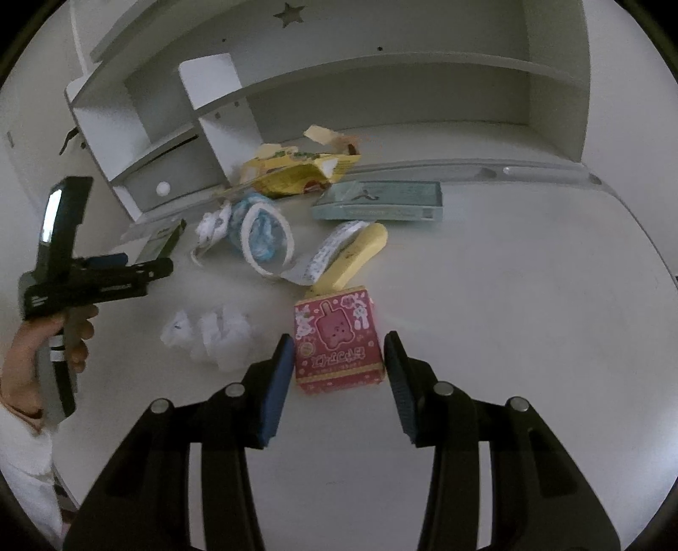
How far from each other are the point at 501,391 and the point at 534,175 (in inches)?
9.18

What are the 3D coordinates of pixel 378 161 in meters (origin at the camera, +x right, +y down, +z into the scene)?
(0.044, -0.132, 0.270)

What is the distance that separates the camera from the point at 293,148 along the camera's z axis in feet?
0.882

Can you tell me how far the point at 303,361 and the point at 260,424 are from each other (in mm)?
53

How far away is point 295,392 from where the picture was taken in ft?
0.416

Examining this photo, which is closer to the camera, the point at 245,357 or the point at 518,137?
the point at 245,357

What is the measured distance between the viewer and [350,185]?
0.225 m

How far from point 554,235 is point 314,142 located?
1.106 feet

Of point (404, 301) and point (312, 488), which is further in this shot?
point (404, 301)

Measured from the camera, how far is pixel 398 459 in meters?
0.094

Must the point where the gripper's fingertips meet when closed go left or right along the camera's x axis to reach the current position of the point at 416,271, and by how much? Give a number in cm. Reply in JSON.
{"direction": "right", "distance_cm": 4.8}

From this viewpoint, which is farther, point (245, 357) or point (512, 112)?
point (512, 112)

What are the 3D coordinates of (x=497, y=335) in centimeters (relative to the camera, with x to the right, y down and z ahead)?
(8.5, 3.0, 12.0)

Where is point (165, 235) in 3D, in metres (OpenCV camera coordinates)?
(-0.207, -0.052, 0.258)

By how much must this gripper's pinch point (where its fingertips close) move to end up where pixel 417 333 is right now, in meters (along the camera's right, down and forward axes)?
(0.040, -0.007, 0.004)

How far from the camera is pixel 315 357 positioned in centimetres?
12.0

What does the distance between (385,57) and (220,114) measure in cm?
22.5

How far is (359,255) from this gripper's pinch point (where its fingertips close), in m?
0.065

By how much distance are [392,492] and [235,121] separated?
43.3cm

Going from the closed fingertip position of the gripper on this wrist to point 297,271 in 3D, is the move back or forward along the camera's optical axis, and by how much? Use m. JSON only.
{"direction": "forward", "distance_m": 0.039}

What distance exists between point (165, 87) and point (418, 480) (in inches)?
23.56

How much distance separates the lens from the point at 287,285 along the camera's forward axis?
0.580ft

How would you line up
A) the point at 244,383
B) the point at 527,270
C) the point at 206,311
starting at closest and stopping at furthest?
the point at 244,383 < the point at 527,270 < the point at 206,311

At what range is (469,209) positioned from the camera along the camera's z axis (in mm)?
188

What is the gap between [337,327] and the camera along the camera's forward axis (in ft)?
0.419

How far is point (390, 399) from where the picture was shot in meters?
0.114

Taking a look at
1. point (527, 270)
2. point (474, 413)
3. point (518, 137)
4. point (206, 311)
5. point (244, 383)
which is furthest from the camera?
point (518, 137)
